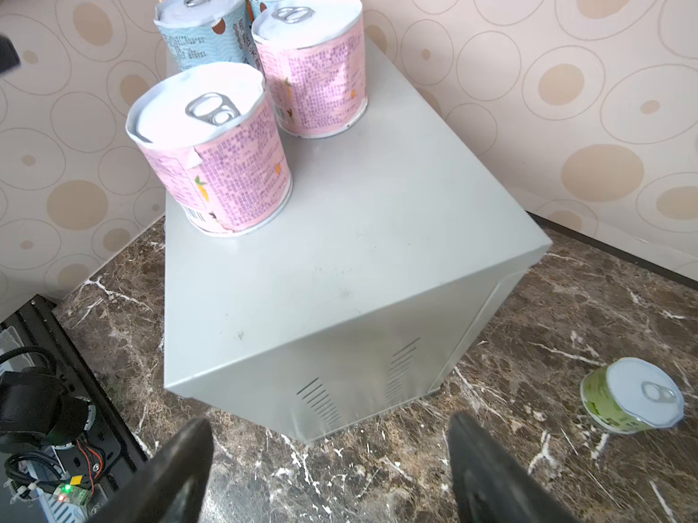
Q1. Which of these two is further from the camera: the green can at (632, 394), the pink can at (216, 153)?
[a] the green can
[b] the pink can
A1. [a]

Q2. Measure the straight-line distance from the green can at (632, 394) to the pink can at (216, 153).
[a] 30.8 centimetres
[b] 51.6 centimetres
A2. [b]

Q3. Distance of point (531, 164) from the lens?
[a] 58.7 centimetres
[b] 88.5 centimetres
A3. [a]

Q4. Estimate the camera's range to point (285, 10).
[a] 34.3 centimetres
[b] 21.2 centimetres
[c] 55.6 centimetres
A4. [b]

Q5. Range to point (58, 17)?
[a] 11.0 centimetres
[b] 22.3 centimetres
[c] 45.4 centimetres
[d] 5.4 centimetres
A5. [c]

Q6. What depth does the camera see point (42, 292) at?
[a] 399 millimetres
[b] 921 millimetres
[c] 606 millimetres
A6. [c]

